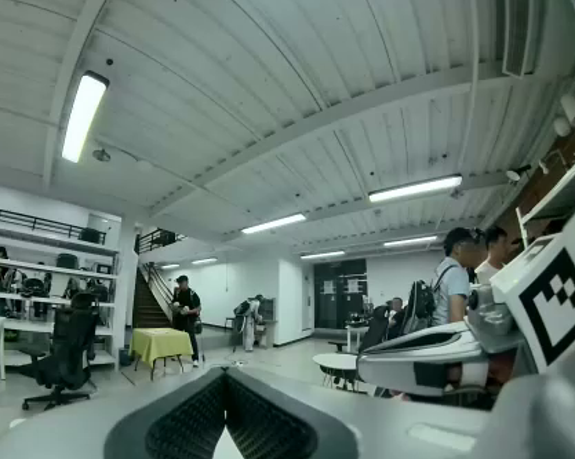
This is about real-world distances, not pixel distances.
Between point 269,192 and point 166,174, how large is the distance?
1.631 meters

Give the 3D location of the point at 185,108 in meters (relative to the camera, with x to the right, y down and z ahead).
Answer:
(-0.905, -1.228, 1.759)

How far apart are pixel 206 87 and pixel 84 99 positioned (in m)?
1.009

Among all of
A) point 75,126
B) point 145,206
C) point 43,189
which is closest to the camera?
point 75,126

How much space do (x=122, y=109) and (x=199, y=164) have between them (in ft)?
3.884

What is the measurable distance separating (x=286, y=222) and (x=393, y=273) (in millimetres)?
4356

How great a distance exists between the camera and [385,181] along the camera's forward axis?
10.904 ft

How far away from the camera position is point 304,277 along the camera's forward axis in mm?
6324

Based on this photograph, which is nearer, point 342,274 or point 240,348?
point 240,348

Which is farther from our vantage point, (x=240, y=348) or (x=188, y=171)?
(x=240, y=348)

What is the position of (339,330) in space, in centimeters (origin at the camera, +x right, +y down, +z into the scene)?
(168.4, 291.4, 585.8)

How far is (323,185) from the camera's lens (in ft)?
11.007

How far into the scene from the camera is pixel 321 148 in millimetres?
2595

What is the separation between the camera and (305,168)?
294.8 cm

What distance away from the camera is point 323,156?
8.968ft

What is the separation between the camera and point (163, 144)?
2110 mm

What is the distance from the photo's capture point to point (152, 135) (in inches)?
76.71

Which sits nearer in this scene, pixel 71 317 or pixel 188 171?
pixel 71 317

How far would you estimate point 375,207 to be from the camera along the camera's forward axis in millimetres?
3670

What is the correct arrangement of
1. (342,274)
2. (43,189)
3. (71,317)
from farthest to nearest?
1. (342,274)
2. (43,189)
3. (71,317)

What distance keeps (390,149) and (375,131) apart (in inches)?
16.85

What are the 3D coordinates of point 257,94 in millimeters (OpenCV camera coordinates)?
(-214, -1255, 1800)

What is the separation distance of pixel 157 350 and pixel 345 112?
3369 millimetres
